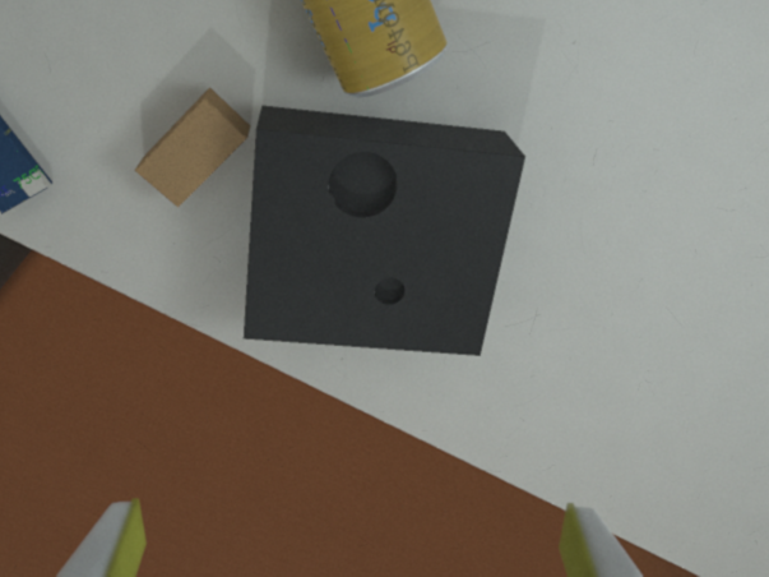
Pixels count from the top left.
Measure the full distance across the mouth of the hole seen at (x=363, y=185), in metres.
0.04 m
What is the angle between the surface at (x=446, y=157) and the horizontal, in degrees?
0°
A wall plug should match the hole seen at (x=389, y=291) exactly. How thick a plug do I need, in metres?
0.02 m
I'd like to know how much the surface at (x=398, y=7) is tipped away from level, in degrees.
25°
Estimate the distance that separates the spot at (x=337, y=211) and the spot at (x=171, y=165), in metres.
0.11 m
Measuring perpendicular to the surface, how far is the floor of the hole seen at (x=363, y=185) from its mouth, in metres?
0.01 m
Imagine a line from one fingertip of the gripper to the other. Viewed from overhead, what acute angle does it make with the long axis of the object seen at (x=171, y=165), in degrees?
44°
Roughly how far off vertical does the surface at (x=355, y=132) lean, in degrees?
0°
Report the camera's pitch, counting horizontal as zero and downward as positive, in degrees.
62°
